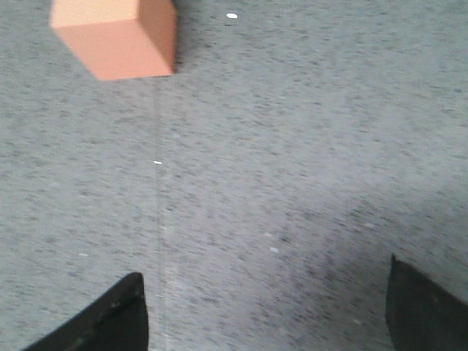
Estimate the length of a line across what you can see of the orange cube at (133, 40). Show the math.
Real span ≈ 8.1 cm
Opposite edges: (62, 40), (175, 40)
Apparent span = 175 - 62 = 113 px
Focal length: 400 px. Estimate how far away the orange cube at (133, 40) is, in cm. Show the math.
Distance = focal length * real span / apparent span = 400 * 8.1 / 113 = 28.7 cm
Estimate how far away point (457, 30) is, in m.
0.294
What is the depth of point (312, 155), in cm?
27.9
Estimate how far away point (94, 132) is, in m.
0.308
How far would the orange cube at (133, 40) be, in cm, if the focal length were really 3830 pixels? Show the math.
Distance = focal length * real span / apparent span = 3830 * 8.1 / 113 = 274.5 cm
